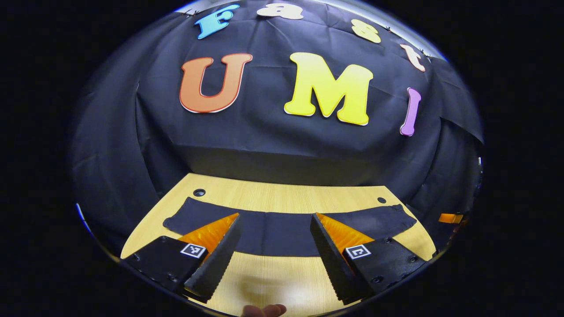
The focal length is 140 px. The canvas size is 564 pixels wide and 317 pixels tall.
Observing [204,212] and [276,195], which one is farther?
[276,195]

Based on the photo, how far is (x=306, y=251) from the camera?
0.274 meters

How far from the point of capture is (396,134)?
46.6 centimetres

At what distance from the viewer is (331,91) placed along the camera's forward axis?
39.3 centimetres

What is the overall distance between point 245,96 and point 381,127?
0.532 metres

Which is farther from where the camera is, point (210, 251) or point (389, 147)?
point (389, 147)

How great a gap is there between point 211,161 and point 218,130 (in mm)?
156

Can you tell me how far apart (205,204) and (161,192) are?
0.414 m

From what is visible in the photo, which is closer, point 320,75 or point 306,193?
point 320,75

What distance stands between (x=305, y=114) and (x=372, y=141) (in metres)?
0.305

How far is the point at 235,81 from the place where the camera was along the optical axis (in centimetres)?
38.0

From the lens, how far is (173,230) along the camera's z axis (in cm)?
24.8

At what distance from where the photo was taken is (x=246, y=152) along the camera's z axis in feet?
1.592

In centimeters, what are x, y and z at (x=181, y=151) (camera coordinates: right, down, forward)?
(-41.6, -4.6, 48.1)

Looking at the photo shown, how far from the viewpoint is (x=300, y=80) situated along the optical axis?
38.0 cm

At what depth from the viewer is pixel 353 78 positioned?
36.8 centimetres

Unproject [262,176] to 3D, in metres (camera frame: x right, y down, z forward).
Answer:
(-0.073, 0.068, 0.557)

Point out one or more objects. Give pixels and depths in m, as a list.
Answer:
- long dark grey denim jeans (282, 226): 0.354 m
